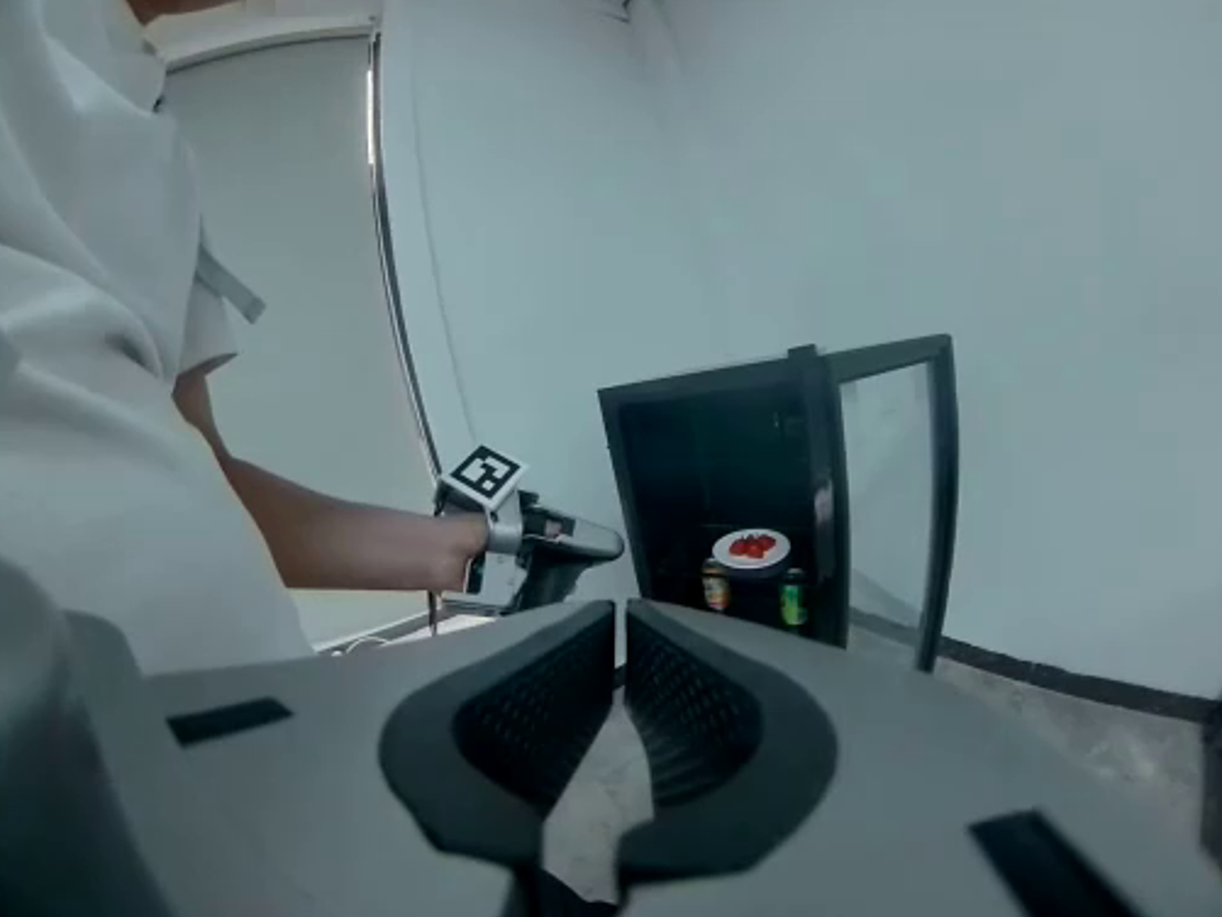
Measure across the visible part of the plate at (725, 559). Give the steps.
Physical span ≈ 15.6 cm
Opposite edges: (713, 549), (789, 549)
Apparent span = 789 − 713 = 76 px
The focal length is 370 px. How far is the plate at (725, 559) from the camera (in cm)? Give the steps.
Distance from the camera = focal length × physical span / apparent span = 370 × 15.6 / 76 = 75.9 cm
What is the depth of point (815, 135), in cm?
84.0
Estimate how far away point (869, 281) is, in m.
0.882
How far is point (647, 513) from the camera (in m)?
0.734
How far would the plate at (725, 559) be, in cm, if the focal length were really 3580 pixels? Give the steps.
Distance from the camera = focal length × physical span / apparent span = 3580 × 15.6 / 76 = 734.8 cm
